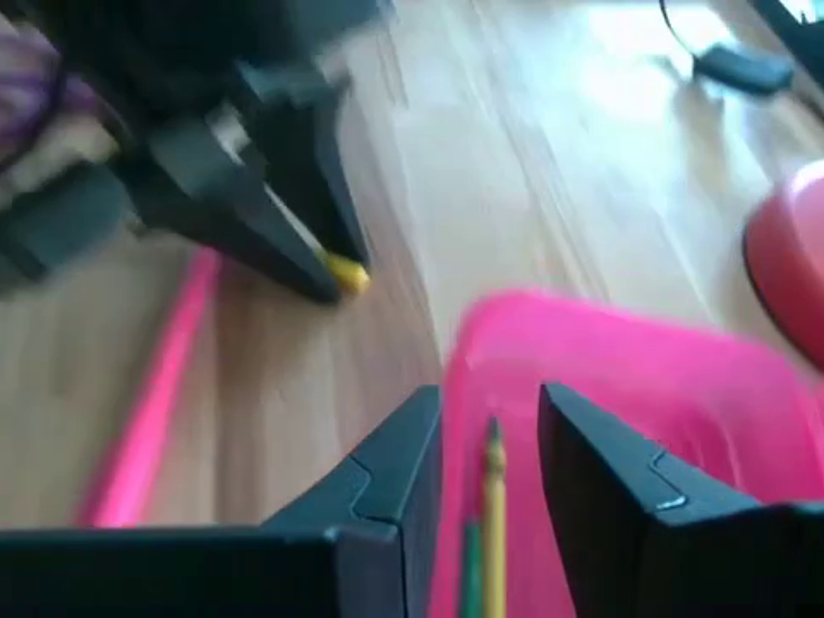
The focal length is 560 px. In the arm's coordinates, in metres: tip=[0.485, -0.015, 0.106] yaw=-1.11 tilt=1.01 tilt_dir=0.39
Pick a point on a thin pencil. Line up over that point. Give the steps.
Thin pencil: at (493, 498)
Going straight down, the gripper lands at: (429, 544)
Offset right in the picture ~ 0.021 m
Offset up in the picture ~ 0.014 m
Picture right, in the arm's axes = (cos(yaw), sin(yaw)) = (cos(-1.11), sin(-1.11)) = (0.445, -0.896)
Picture up, in the arm's axes = (-sin(yaw), cos(yaw)) = (0.896, 0.445)
Move = offset right * picture right + offset up * picture up = 0.021 * (0.445, -0.896) + 0.014 * (0.896, 0.445) = (0.022, -0.013) m
Goal = tip + move = (0.485, -0.015) + (0.022, -0.013) = (0.507, -0.028) m
Distance to move = sqrt(0.022**2 + (-0.013)**2) = 0.026 m
Lined up before moving (within 0.02 m)? 0.026 >= 0.02, so no
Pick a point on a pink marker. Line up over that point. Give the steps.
Pink marker: at (151, 405)
Going straight down, the gripper lands at: (429, 544)
Offset right in the picture ~ -0.100 m
Offset up in the picture ~ 0.040 m
Picture right, in the arm's axes = (cos(yaw), sin(yaw)) = (cos(-1.11), sin(-1.11)) = (0.445, -0.896)
Picture up, in the arm's axes = (-sin(yaw), cos(yaw)) = (0.896, 0.445)
Move = offset right * picture right + offset up * picture up = -0.100 * (0.445, -0.896) + 0.040 * (0.896, 0.445) = (-0.009, 0.107) m
Goal = tip + move = (0.485, -0.015) + (-0.009, 0.107) = (0.476, 0.092) m
Distance to move = sqrt((-0.009)**2 + 0.107**2) = 0.107 m
Lined up before moving (within 0.02 m)? 0.107 >= 0.02, so no
